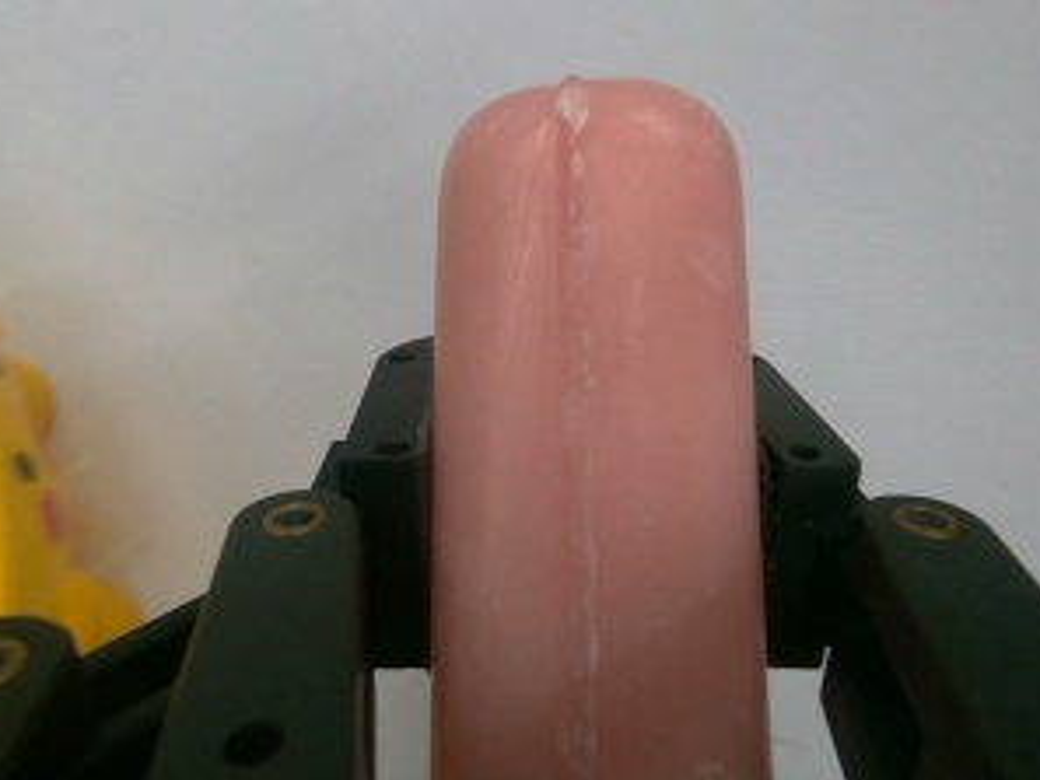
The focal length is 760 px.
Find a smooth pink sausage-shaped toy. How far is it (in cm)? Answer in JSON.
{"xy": [597, 645], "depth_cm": 7.1}
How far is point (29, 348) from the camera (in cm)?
18.5
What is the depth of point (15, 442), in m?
0.12
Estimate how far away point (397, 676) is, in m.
0.17
